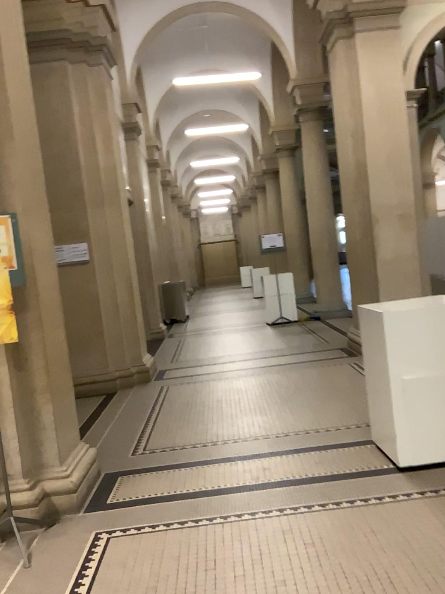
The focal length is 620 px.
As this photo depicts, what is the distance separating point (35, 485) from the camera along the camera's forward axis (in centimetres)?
369

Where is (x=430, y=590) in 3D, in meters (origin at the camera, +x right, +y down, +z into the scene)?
(0.84, 1.18, 2.46)

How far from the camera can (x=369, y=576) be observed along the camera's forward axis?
2.63 m

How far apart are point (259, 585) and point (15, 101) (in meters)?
3.03

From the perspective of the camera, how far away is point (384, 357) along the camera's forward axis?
3.82 m

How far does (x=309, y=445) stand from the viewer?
14.7ft

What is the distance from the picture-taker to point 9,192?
12.3ft

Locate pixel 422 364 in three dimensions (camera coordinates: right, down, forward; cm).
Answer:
(122, 41, 377)

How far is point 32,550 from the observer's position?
328cm

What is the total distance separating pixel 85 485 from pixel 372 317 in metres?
2.09

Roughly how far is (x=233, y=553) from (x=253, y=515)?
436mm

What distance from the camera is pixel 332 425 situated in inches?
191

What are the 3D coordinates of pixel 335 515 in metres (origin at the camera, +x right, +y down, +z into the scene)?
(0.60, 1.16, 3.28)

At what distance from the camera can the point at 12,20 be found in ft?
12.4

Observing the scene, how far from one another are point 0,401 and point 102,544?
3.42 ft

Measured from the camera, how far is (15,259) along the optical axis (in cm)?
370
